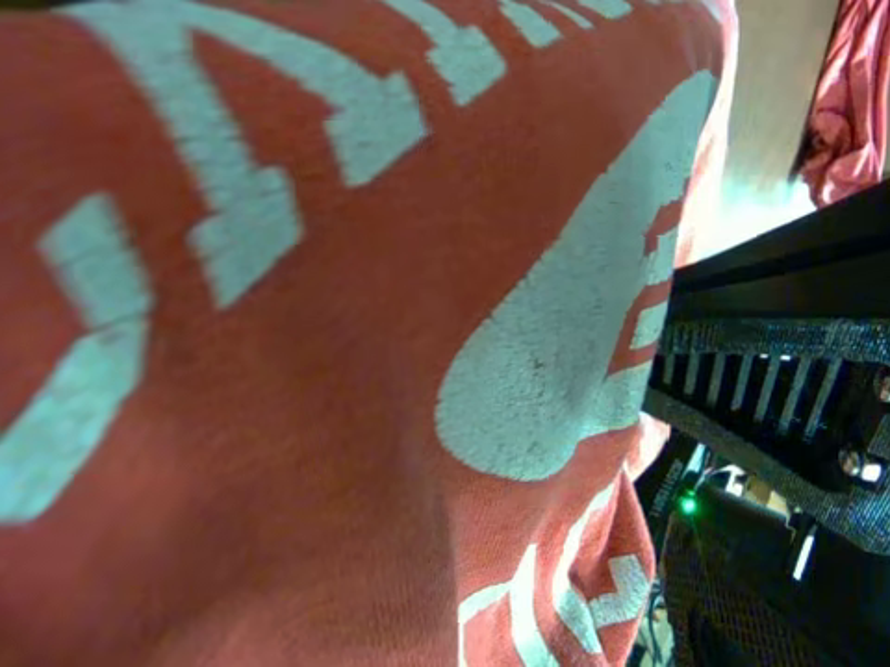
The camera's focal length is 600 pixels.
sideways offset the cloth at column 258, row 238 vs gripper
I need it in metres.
left 0.016
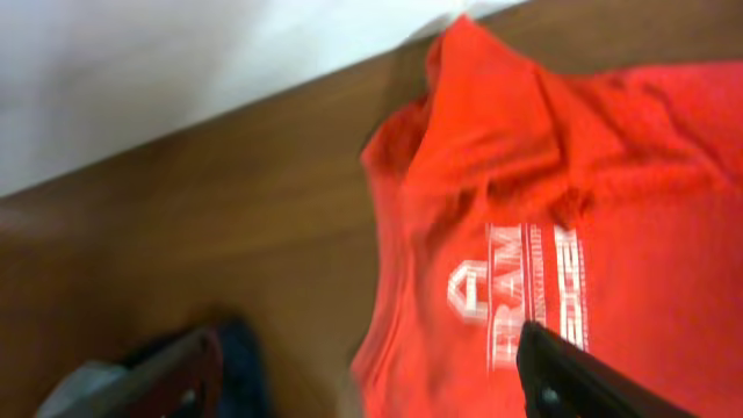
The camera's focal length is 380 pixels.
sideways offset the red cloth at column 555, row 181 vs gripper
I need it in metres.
right 0.136
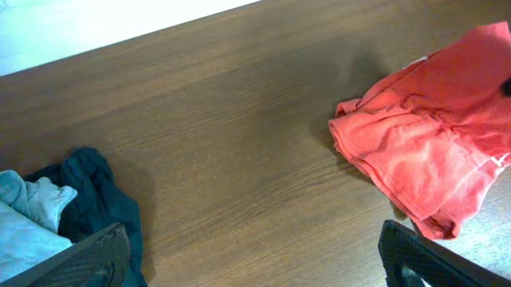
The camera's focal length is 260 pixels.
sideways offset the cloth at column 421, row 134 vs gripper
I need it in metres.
right 0.277
